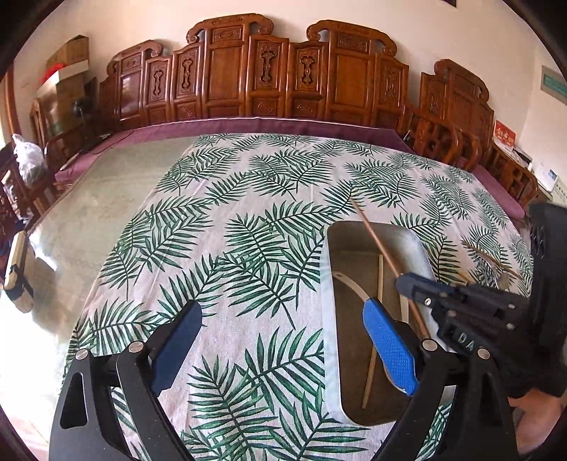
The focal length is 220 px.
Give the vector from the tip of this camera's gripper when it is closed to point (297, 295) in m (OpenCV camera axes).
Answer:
(0.016, 0.025, 0.107)

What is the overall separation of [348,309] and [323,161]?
1.130ft

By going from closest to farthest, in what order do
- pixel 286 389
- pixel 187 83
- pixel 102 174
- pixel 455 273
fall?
pixel 286 389 → pixel 455 273 → pixel 102 174 → pixel 187 83

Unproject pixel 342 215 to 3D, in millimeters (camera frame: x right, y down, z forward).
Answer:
(94, -41, 333)

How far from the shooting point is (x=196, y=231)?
294 millimetres

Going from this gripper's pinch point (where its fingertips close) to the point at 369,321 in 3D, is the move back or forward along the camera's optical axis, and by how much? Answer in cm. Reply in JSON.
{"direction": "back", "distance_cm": 2.6}

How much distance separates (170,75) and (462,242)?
5.171ft

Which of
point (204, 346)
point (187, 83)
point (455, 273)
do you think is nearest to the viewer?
point (204, 346)

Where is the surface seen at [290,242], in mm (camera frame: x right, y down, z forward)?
(10, 2, 290)

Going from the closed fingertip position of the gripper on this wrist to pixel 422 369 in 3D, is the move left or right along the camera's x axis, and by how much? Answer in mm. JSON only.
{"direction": "right", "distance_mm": 53}

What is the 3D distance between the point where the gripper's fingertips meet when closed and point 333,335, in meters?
0.064

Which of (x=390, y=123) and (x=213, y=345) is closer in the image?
(x=213, y=345)

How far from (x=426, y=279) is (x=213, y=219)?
285 millimetres

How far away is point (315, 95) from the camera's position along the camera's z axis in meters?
0.990

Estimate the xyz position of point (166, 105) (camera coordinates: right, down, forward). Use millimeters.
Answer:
(-730, -848, 1025)

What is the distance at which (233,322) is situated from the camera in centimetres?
21.1

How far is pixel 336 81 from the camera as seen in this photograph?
93.3cm

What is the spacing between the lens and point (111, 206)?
33.7 cm

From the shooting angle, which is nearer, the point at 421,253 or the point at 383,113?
the point at 421,253

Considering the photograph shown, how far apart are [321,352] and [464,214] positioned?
0.452 metres

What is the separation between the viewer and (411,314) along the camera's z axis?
8.28 inches

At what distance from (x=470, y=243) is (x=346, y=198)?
10.81 inches

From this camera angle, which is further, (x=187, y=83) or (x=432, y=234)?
(x=187, y=83)

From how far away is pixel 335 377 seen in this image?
135 millimetres

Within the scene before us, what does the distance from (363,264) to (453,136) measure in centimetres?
76.8

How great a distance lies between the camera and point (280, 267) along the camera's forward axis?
0.262 meters

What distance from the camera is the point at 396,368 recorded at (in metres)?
0.071
